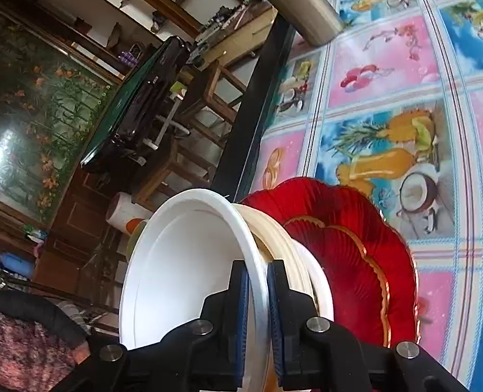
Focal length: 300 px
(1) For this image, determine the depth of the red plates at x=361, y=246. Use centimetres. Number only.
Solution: 17.0
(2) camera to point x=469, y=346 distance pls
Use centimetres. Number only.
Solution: 11.4
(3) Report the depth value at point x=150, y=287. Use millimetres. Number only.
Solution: 199
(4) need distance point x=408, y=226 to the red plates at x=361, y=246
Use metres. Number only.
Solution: 0.044
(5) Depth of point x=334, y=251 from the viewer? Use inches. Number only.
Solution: 7.6
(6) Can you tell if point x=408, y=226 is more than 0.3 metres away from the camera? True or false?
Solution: False.
